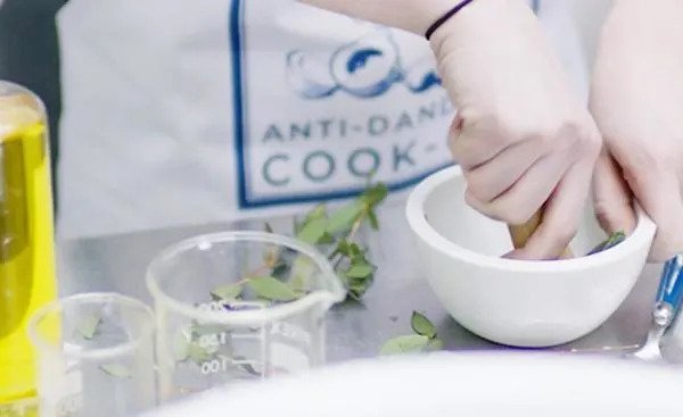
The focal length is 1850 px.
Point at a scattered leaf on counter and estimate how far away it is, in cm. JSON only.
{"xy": [405, 344], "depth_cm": 76.9}
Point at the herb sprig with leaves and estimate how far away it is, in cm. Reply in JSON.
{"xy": [345, 238], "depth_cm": 85.0}
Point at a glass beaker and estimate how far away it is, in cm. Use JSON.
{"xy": [238, 309], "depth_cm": 74.7}
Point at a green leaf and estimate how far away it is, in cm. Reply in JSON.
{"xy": [272, 289], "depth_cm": 74.8}
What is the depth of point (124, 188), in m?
0.933
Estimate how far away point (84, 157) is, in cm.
92.7
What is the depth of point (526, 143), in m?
0.790
